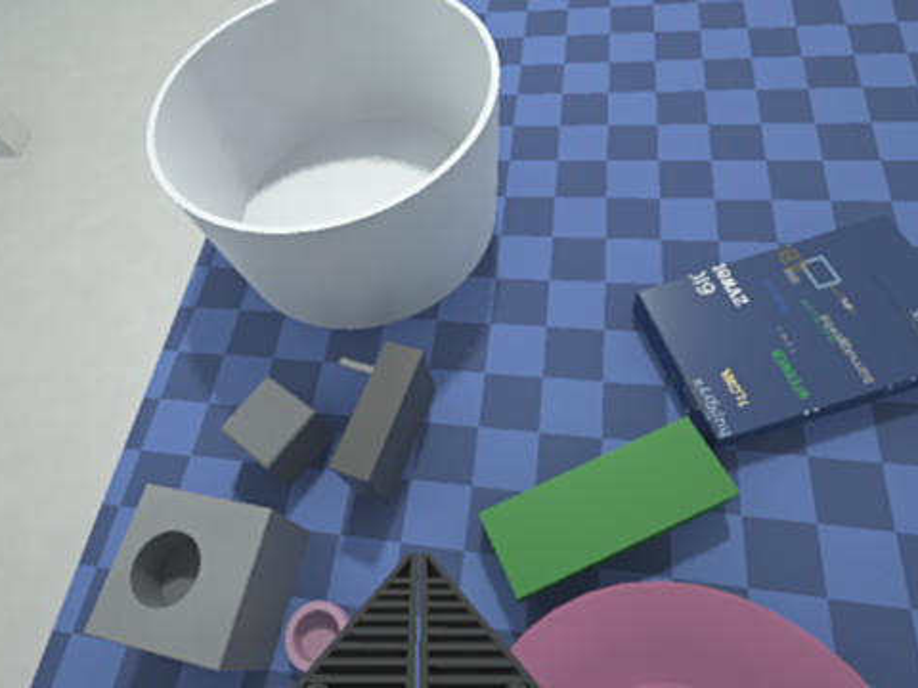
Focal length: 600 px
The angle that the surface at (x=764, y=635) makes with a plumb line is 64 deg.
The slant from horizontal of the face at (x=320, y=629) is 1 deg.
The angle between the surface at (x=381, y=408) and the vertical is 90 deg.
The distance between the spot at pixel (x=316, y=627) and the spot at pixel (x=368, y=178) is 302 mm.
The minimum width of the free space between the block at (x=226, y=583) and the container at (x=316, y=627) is 9 mm.
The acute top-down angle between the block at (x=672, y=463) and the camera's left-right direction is 24 deg.
